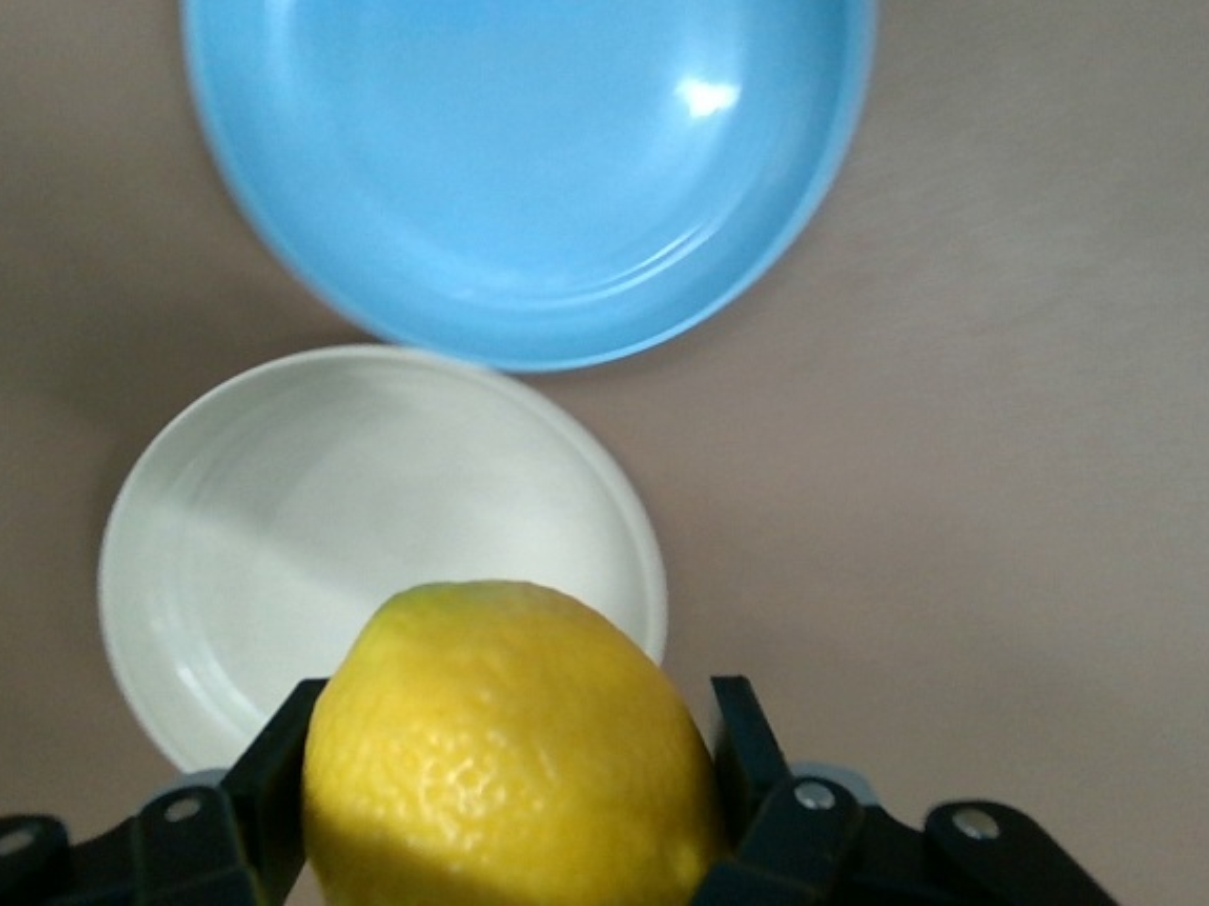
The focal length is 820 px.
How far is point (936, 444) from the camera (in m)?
0.297
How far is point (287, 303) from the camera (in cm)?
29.6
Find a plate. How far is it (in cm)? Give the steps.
Location: (528, 127)
Opposite edges: (207, 134), (850, 134)
Size in the image = 850 - 207 = 643 px
True size: about 21.5 cm
Depth = focal length * true size / size in the image = 820 * 21.5 / 643 = 27.4 cm
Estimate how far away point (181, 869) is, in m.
0.092
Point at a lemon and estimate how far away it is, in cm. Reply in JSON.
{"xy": [505, 757], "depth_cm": 11.2}
